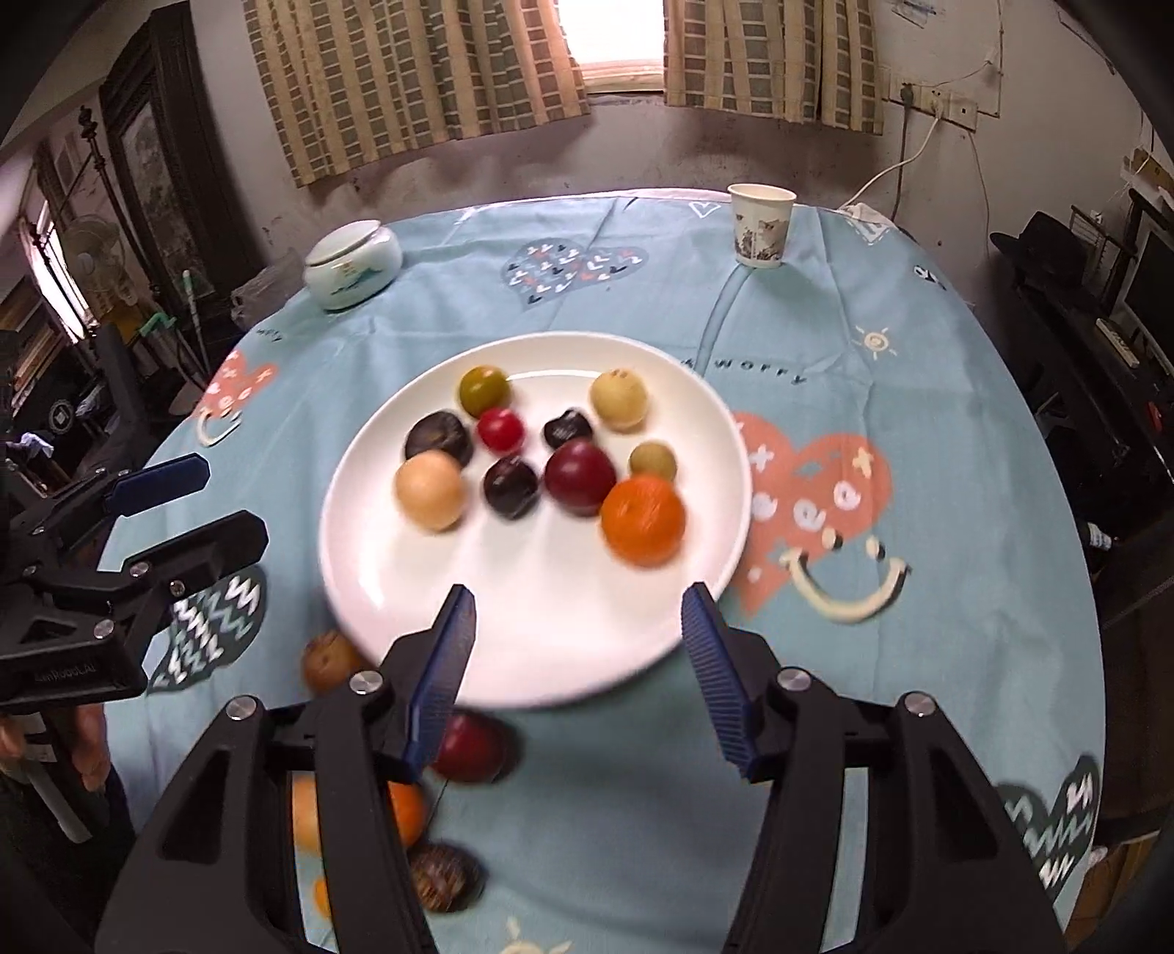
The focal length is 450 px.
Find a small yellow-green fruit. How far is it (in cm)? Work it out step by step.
Position in the image: (651, 461)
Edges: (630, 455), (677, 464)
Span in the image = sqrt((677 - 630)**2 + (464 - 455)**2) = 48 px
Real span ~ 2.7 cm
Depth = focal length * real span / span in the image = 450 * 2.7 / 48 = 25.3 cm
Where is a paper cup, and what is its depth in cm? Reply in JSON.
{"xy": [760, 224], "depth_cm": 37.8}
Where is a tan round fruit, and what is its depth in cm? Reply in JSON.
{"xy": [431, 490], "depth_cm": 25.0}
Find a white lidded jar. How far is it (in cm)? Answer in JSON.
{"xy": [353, 265], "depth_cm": 45.7}
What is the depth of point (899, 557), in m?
0.21
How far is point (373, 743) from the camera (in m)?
0.06
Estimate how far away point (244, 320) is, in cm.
102.3
